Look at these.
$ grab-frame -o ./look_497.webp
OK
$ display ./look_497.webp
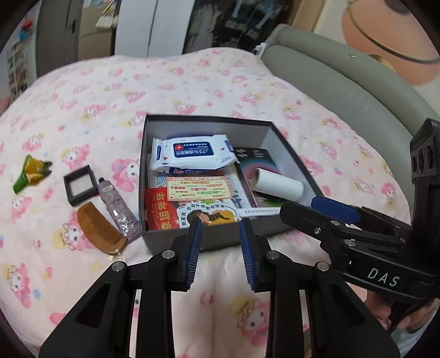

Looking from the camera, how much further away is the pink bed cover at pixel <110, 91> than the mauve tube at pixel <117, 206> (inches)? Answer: Around 9.7 in.
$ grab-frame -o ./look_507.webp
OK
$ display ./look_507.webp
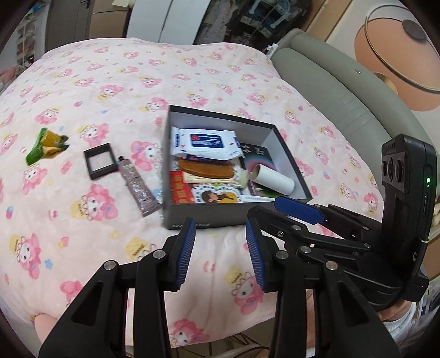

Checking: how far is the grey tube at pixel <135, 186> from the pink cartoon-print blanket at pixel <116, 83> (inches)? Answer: Around 17.8 in.
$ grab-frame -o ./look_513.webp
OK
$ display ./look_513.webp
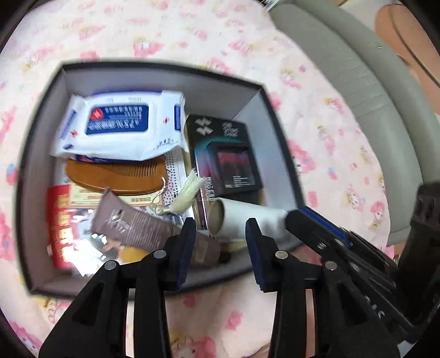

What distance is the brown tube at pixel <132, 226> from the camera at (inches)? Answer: Around 5.3 in.
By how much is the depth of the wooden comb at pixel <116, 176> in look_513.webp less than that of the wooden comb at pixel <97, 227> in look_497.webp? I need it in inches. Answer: 2.7 in.
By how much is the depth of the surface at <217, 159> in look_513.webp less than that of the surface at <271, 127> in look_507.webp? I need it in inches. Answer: 9.0 in.
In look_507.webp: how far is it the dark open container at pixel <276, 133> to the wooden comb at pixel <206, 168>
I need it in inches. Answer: Around 9.4 in.
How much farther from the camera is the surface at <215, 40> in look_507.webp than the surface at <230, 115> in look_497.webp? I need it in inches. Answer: 36.6 in.
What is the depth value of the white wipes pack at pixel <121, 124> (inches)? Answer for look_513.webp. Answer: Around 6.2 in.
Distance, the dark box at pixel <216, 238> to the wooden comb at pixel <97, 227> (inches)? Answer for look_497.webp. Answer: Around 7.8 in.
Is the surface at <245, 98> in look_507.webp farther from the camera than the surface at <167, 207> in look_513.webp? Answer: Yes.
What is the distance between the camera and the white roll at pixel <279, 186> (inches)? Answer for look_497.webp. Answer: Around 11.9 in.
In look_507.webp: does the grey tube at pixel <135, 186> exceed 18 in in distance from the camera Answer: No.
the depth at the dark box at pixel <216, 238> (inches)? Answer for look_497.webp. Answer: Around 8.7 in.
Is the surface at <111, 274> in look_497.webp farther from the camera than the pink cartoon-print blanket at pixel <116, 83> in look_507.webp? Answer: No.
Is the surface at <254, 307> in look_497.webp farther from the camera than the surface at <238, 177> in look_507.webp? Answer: No.
